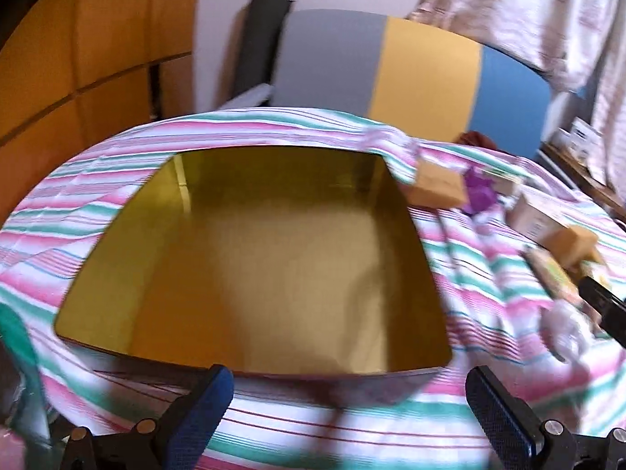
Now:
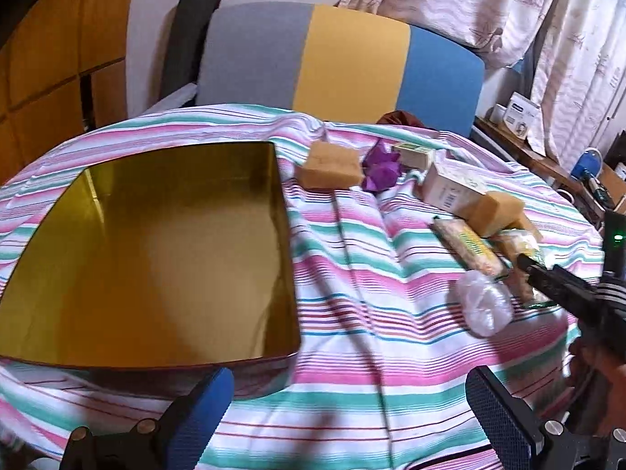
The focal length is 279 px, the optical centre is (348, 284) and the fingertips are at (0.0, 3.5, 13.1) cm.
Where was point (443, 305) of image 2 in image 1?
[536, 330]
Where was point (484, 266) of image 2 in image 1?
[566, 296]
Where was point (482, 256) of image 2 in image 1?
[565, 286]
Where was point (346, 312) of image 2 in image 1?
[465, 330]
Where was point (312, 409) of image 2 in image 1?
[436, 418]
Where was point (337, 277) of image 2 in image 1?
[455, 296]
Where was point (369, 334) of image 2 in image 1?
[484, 351]
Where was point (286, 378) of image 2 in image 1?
[417, 389]
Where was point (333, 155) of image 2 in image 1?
[442, 177]
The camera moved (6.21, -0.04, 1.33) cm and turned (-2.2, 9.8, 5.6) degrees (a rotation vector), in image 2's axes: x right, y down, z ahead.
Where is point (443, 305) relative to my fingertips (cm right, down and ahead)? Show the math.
In image 1: (536, 330)
Lens distortion: too large to triangulate
Depth by eye ≈ 25.3 cm
Right of the camera ≈ 9.0 cm
Down from the camera ≈ 2.1 cm
From the fingertips = (right, down, depth) − fingertips = (9.0, 2.1, 25.3) − (0.0, 3.5, 13.1) = (9.0, -1.4, 12.2) cm
If I closed now, would that point be between the fingertips? no
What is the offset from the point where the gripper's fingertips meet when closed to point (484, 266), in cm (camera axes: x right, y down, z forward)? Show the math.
In image 1: (566, 296)
Lens distortion: too large to triangulate
Depth by eye ≈ 27.7 cm
Right of the camera ≈ 14.8 cm
Down from the camera ≈ -1.9 cm
From the fingertips = (right, down, depth) − fingertips = (14.8, -1.9, 27.7) − (0.0, 3.5, 13.1) = (14.8, -5.4, 14.6) cm
If I closed now, would that point be between the fingertips? no
